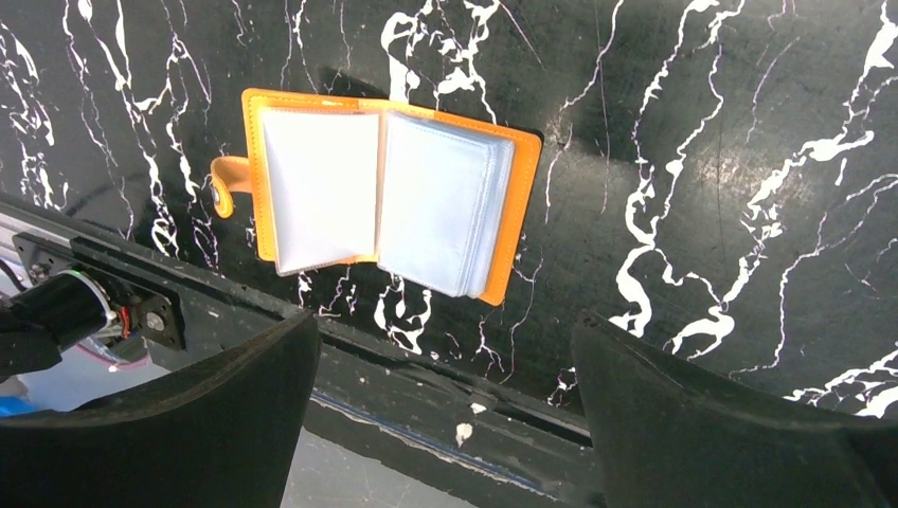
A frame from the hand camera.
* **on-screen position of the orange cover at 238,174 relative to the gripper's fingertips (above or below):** Above
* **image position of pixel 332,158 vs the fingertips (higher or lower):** Higher
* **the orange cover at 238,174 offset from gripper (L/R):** Left: 0.115 meters
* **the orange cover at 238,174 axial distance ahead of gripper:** 0.121 meters
